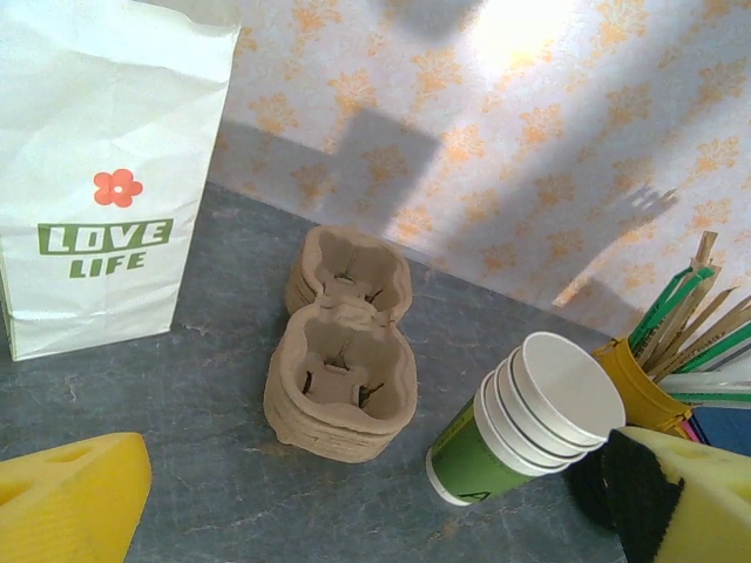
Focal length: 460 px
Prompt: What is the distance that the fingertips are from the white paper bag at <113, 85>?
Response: 8.7 inches

